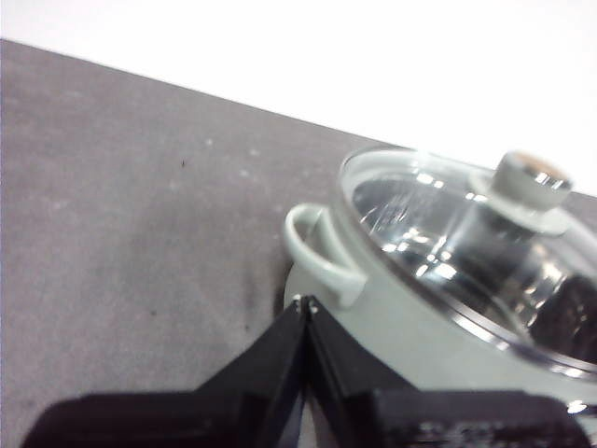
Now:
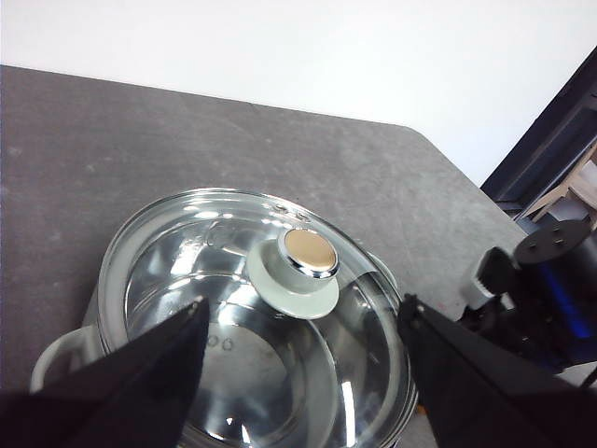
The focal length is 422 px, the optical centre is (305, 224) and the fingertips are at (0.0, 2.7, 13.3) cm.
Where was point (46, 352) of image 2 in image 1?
[291, 212]
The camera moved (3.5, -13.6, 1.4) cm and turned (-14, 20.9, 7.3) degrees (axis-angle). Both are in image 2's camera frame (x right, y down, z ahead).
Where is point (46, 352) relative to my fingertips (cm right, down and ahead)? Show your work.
In image 1: (291, 212)
Lens distortion: small
Without the rotation = (291, 212) rotated by (14, -20.9, -7.3) degrees = (114, 112)
Parallax in y = 112 − 352 = -240 px
Pixels from centre = 112 − 224 = -112 px
Depth = (focal length × move down − pixels from centre × move ahead) ÷ parallax = (422 × (-13.6) − (-112) × 1.4) ÷ (-240) = (-5739.2 − (-156.8)) ÷ (-240) = -5582.4 ÷ (-240) = 23.3 cm
Right of the camera = (x − centre x) × depth ÷ focal length = (46 − 305) × 23.3 ÷ 422 = -14.3 cm
Down from the camera = (y − centre y) × depth ÷ focal length = (352 − 224) × 23.3 ÷ 422 = 7.1 cm
Offset = (right, down, depth) − fingertips = (-14.3, 7.1, 23.3) − (0.0, 2.7, 13.3) = (-14.3, 4.4, 10.0) cm
Would closing now pinch that exact spot? no
